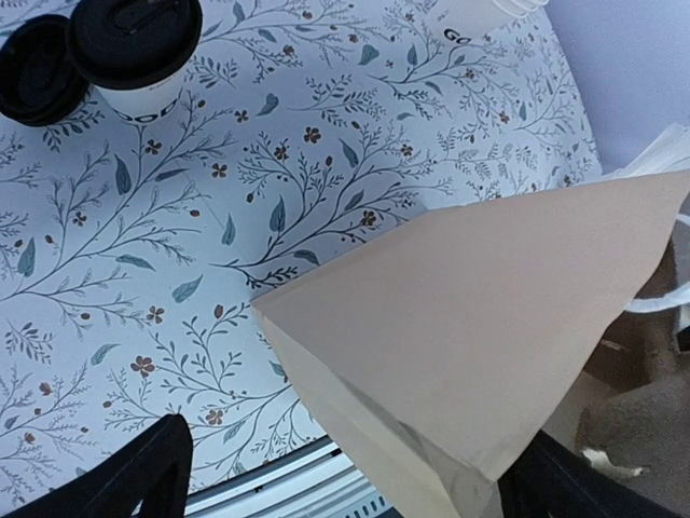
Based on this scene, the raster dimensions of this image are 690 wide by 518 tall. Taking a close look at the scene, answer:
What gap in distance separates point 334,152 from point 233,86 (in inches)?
4.51

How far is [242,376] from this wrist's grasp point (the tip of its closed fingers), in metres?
0.233

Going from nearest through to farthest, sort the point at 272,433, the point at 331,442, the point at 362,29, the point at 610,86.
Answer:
the point at 272,433 → the point at 331,442 → the point at 362,29 → the point at 610,86

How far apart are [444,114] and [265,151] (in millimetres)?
216

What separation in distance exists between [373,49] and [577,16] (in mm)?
485

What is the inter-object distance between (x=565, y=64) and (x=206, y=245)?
66.4 cm

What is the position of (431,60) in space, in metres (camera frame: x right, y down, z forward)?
(0.108, -0.232, 0.393)

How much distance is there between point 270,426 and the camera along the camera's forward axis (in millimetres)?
310

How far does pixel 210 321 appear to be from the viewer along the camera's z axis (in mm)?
293

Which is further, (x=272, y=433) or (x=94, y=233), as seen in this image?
(x=272, y=433)

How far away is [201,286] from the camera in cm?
29.1

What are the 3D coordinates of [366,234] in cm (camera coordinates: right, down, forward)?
(2.3, -1.8, 35.2)

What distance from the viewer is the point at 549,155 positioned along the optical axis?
47.9cm

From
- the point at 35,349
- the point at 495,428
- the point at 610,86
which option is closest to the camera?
the point at 495,428

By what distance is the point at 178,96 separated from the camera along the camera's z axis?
26.2 cm

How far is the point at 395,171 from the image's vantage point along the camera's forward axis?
36.7 centimetres

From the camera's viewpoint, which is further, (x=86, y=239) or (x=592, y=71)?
(x=592, y=71)

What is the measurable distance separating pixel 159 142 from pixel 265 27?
157 millimetres

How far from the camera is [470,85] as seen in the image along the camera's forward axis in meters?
0.417

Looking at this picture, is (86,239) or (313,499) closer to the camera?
(86,239)

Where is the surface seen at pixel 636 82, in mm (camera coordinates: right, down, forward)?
(528, -306, 461)

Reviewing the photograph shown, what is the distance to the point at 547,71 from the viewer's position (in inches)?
19.52

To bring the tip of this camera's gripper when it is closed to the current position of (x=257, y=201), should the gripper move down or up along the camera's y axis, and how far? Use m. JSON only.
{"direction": "up", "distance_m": 0.097}

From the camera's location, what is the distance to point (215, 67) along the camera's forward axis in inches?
11.61

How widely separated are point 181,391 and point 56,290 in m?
0.137

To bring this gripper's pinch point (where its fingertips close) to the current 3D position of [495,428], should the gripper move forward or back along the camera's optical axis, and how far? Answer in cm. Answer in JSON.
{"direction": "back", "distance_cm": 1.7}

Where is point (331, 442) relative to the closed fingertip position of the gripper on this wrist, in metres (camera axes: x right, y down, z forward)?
(-0.011, 0.136, 0.239)
